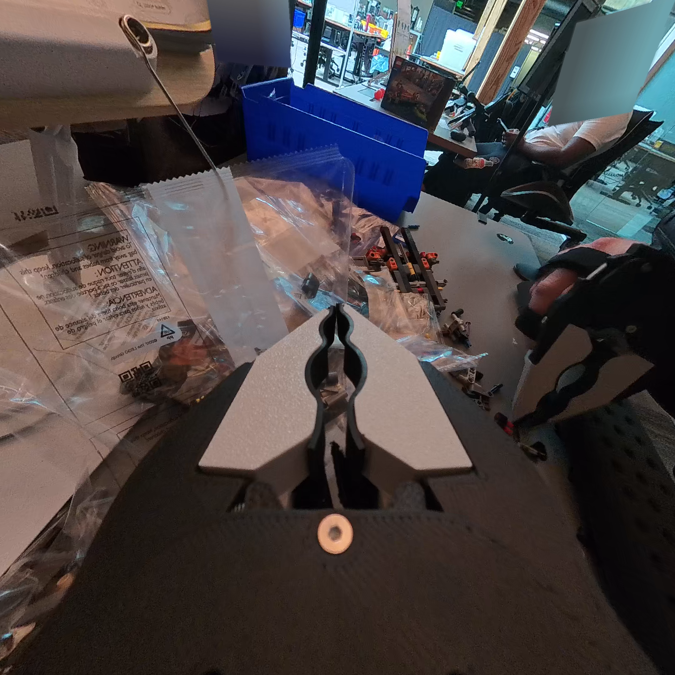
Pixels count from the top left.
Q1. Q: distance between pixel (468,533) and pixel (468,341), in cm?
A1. Approximately 30.0 cm.

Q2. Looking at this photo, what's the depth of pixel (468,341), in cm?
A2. 32.0 cm.

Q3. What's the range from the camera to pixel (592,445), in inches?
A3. Looks like 9.6 in.

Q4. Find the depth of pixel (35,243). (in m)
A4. Depth: 0.253 m.

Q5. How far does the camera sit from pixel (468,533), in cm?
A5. Its depth is about 4.9 cm.

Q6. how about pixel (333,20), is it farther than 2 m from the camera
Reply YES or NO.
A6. YES

